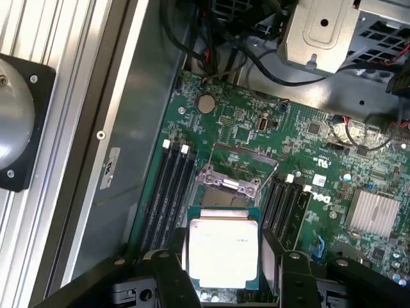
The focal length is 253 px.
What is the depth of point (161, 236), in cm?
28.6
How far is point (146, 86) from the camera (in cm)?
20.2
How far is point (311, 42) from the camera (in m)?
0.196
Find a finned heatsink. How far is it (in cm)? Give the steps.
Position in the image: (373, 211)
Endpoints: (354, 208), (395, 219)
Apparent span = √((395 − 354)² + (219 − 208)²) = 42 px
Actual span ≈ 4.5 cm
Distance = focal length × actual span / apparent span = 253 × 4.5 / 42 = 27.1 cm
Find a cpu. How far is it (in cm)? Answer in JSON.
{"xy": [223, 252], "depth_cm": 13.7}
